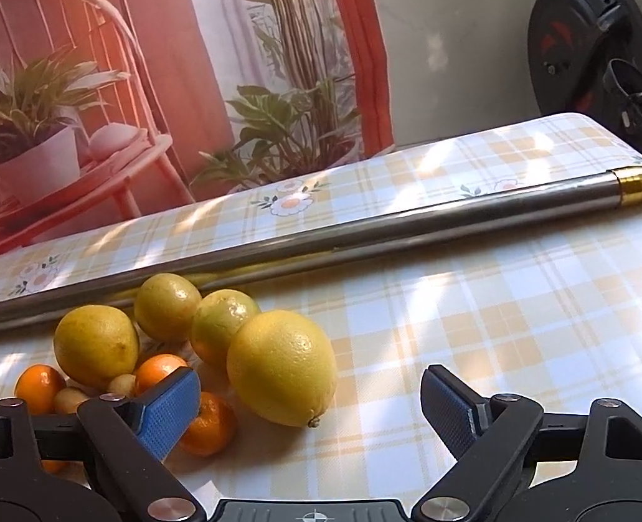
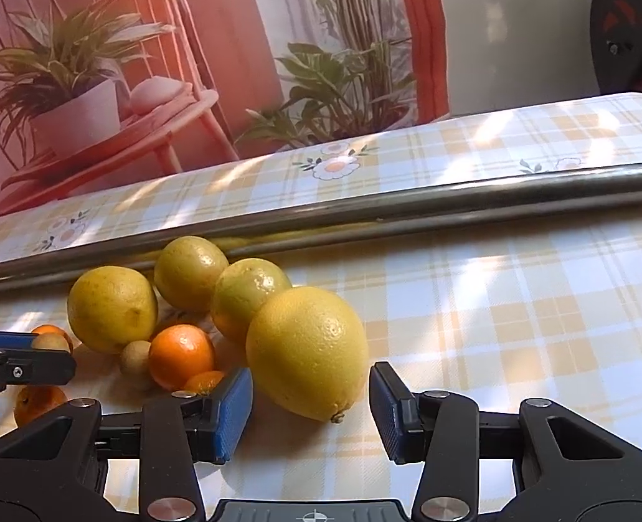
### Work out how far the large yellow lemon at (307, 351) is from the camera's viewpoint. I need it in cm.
19.2cm from the camera.

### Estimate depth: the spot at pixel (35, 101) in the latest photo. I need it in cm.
It's 56.2cm away.

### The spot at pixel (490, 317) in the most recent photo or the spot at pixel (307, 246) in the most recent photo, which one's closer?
The spot at pixel (490, 317) in the most recent photo is closest.

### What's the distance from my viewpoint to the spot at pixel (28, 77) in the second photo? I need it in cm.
It's 54.0cm away.

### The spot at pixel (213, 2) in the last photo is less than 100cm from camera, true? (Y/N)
Y

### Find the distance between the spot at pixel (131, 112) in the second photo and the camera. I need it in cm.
Its depth is about 65.1cm.

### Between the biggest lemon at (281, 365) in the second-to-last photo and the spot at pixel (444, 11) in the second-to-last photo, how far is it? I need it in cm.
Around 130.4cm, point to point.

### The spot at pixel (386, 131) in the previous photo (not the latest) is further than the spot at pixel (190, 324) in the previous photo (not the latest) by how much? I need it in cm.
Just about 76.3cm.

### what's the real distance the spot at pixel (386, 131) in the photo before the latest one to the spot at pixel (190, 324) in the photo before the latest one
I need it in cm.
Estimated: 87.1cm.

